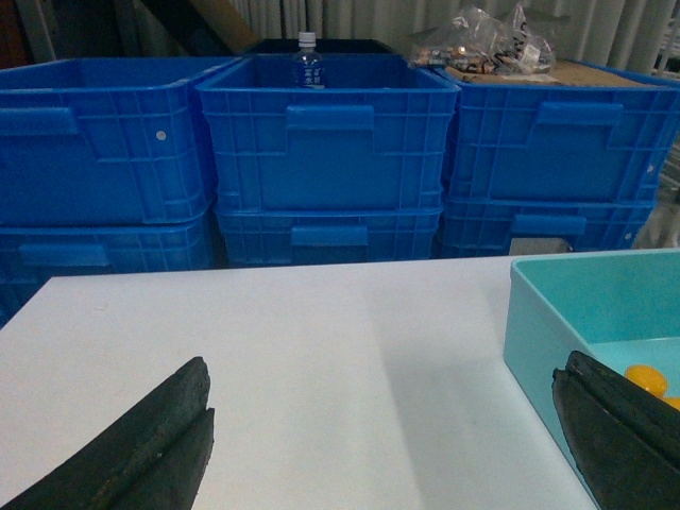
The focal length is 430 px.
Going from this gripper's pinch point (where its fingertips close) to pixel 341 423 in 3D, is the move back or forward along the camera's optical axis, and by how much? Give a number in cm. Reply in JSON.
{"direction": "forward", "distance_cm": 24.3}

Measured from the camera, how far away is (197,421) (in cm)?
9.2

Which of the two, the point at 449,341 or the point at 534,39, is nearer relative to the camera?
the point at 449,341

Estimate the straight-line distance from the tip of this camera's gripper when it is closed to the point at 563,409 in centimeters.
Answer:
4.3

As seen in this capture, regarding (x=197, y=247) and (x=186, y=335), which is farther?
(x=197, y=247)

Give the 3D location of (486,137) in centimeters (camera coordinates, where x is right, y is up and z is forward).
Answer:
(18.4, 17.5, 57.6)

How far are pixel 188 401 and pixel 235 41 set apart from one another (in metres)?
1.408

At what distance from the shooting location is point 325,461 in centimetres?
31.4

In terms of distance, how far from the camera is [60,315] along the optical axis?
1.524 ft

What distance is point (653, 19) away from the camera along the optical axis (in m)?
1.903

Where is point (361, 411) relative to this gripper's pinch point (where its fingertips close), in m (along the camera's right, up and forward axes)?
(0.002, -0.097, 0.254)

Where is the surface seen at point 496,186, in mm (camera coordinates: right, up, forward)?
(210, 115, 612)

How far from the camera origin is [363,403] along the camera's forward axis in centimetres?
36.2

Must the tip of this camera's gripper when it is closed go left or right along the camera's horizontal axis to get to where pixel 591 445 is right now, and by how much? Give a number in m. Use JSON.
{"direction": "right", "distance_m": 0.043}

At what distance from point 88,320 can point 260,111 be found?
0.987ft

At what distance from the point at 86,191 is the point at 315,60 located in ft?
1.591

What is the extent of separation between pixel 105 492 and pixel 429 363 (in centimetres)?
36.1

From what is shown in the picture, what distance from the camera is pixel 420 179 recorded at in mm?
563

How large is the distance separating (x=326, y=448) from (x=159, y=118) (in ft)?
1.249

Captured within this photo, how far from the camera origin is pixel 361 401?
363 mm

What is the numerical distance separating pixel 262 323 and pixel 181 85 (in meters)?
0.278

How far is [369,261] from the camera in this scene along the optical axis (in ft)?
2.027

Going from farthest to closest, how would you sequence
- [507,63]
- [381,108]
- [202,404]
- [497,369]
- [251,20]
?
1. [251,20]
2. [507,63]
3. [381,108]
4. [497,369]
5. [202,404]

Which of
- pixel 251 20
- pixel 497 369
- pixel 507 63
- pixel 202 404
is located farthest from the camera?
pixel 251 20

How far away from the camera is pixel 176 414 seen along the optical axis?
83 millimetres

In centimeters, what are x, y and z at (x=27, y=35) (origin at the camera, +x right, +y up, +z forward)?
(-65.9, 47.6, 87.5)

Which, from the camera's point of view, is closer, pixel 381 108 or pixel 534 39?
pixel 381 108
